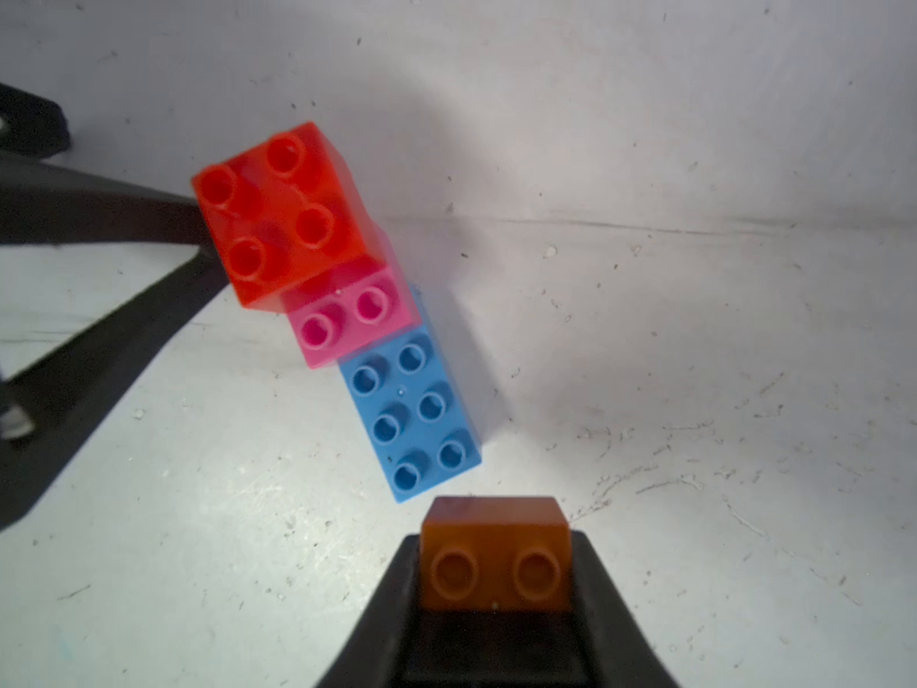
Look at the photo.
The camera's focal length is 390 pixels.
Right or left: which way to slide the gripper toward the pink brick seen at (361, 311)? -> left
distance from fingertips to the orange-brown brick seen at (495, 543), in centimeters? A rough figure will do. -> 2
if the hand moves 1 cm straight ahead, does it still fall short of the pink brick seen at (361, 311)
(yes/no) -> Yes.
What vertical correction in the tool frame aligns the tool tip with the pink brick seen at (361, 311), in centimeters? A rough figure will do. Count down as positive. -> -5
